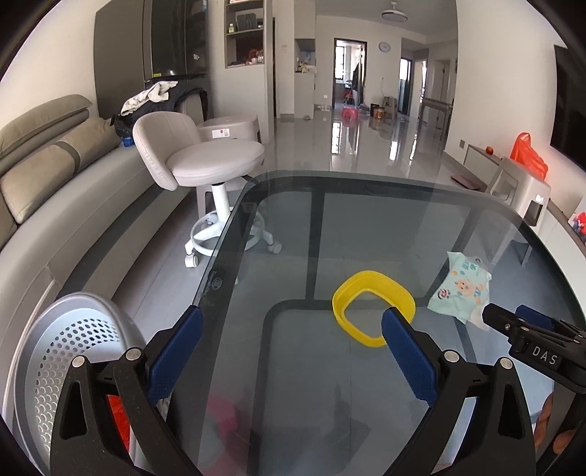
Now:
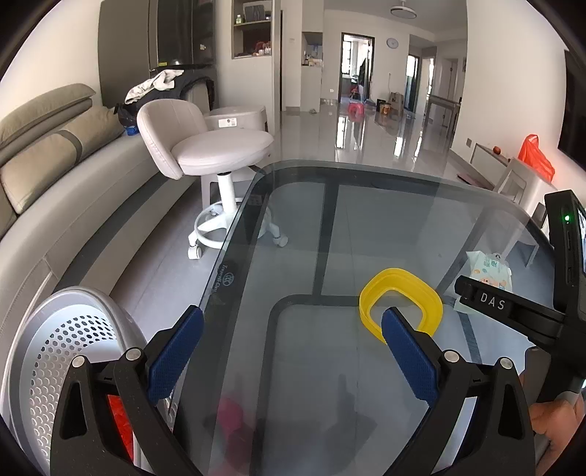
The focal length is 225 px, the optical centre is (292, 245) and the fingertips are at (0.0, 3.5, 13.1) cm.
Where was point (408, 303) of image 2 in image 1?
[385, 304]
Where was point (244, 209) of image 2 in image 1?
[235, 218]
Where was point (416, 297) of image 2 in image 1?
[391, 298]
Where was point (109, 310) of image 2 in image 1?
[112, 313]
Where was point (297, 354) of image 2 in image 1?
[292, 358]
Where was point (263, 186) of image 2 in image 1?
[257, 194]
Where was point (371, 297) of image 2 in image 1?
[345, 299]
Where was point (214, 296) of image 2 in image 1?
[204, 299]
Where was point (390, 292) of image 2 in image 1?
[365, 293]
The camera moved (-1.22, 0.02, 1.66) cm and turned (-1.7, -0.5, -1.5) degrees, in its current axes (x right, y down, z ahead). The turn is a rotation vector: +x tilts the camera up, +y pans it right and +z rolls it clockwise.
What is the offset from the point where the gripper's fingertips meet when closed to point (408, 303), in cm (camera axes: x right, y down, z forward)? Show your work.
Same point in image 1: (385, 304)
Lens distortion: too large to triangulate
Estimated depth ≈ 18.4 cm
Right of the camera ≈ 10.8 cm
Down from the camera ≈ 5.4 cm
From the fingertips = (right, down, depth) - fingertips = (10.8, 5.4, 18.4) - (0.0, 3.5, 13.1) = (10.8, 1.9, 5.3) cm
Between the fingers? no
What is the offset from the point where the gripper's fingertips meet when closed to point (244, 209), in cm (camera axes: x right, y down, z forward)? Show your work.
Same point in image 1: (235, 218)
Lens distortion: small
With the camera's turn undone = (235, 218) rotated by (1.7, 0.5, 1.5) degrees = (238, 210)
Parallax in x = 238 - 244 = -6 px, too small to triangulate
Estimated depth ≈ 29.6 cm
Right of the camera ≈ -6.5 cm
Down from the camera ≈ -4.8 cm
From the fingertips = (right, down, depth) - fingertips = (-6.5, -4.8, 29.6) - (0.0, 3.5, 13.1) = (-6.5, -8.3, 16.5) cm
Between the fingers? no
